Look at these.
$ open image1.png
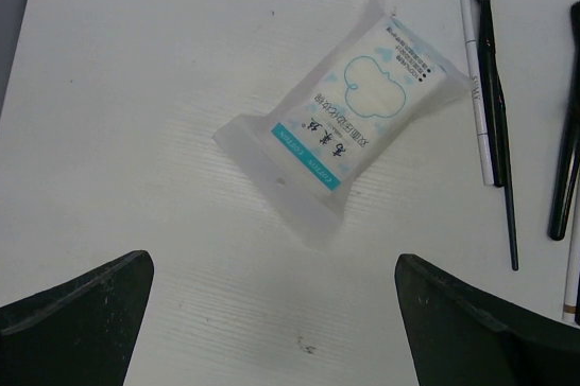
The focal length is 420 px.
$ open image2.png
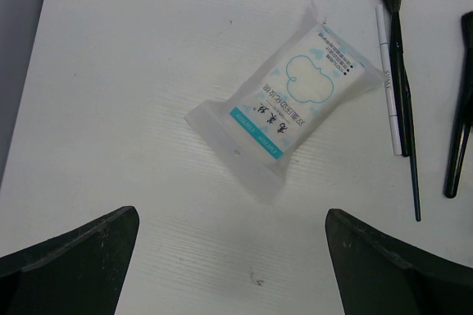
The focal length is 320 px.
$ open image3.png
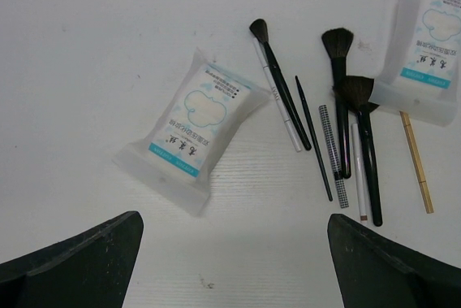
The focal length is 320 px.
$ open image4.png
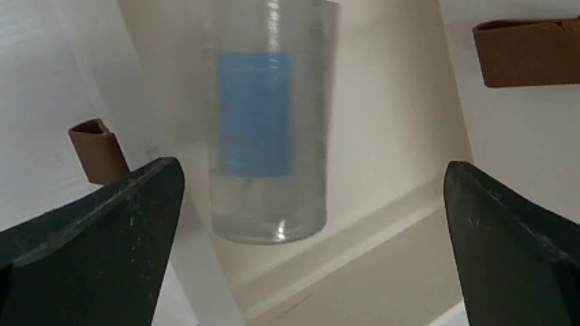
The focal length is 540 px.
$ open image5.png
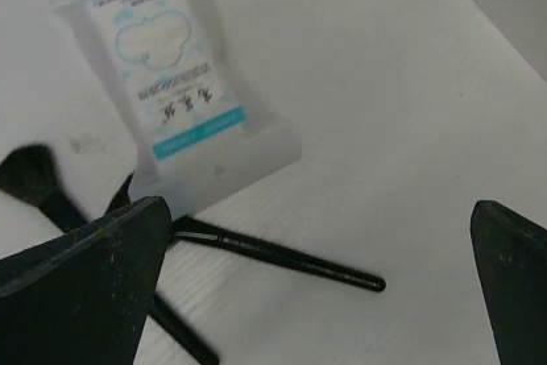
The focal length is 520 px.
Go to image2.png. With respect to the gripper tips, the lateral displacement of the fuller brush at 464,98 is 0.22 meters right.
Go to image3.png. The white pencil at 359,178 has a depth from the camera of 0.39 meters.
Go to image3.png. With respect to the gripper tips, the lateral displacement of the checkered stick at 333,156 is 0.11 meters right.
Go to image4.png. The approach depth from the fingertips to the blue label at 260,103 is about 0.05 meters.
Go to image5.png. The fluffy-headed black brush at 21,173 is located 0.26 meters from the end effector's fingertips.
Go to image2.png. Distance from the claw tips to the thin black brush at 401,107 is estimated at 0.25 meters.
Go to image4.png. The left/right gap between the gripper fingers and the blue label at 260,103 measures 0.02 meters left.
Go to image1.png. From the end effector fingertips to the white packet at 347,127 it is 0.16 meters.
